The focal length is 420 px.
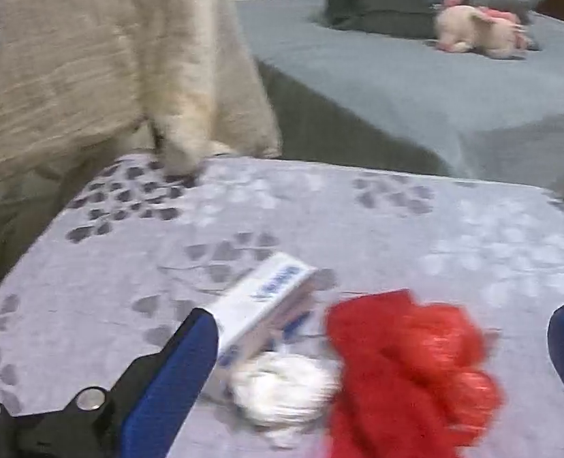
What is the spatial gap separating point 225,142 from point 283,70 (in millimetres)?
481

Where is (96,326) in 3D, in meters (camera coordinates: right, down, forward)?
(-0.158, 0.082, 0.319)

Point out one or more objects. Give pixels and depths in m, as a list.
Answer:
- grey bed [451,108]: 0.718 m
- pink plush toy [479,33]: 1.062 m
- red plastic bag [442,342]: 0.229 m
- grey flowered table [124,265]: 0.375 m

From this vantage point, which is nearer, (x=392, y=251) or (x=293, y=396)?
(x=293, y=396)

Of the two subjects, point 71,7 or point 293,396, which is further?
point 71,7

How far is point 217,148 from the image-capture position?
538mm

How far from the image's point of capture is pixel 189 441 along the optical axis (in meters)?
0.244

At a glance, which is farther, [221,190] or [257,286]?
[221,190]

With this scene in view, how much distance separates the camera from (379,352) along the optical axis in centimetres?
25.4

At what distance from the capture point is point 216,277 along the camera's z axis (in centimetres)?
36.3

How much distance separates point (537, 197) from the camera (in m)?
0.412

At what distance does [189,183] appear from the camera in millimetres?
480

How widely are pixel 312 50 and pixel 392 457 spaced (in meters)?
1.092

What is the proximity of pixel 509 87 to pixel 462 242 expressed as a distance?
2.268 ft

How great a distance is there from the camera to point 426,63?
984mm

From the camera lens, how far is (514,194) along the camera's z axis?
0.423 metres

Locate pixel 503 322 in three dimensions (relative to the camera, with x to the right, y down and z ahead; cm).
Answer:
(17.1, 7.9, 29.3)

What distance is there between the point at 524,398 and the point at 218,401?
8.27 inches
